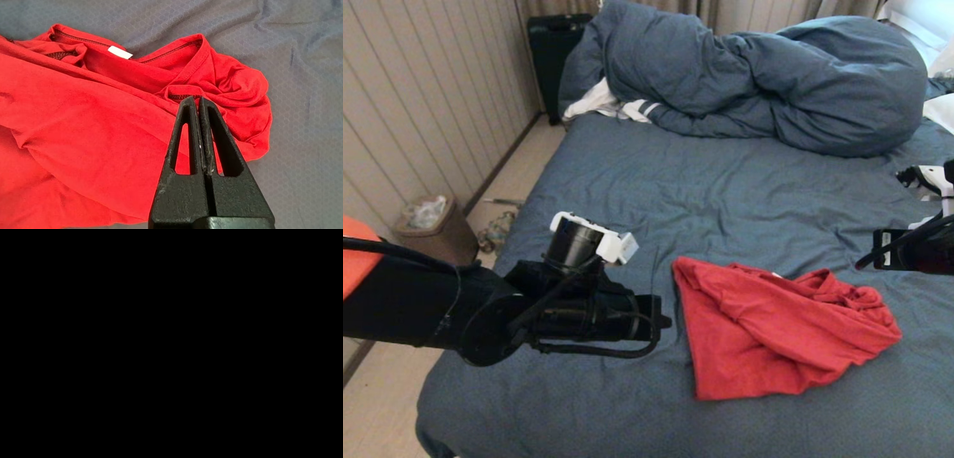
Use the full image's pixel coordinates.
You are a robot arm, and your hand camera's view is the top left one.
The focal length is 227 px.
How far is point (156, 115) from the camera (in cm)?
26.2
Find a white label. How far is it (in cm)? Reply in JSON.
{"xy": [120, 52], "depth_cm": 29.8}
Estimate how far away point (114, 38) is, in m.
0.33
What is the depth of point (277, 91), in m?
0.32
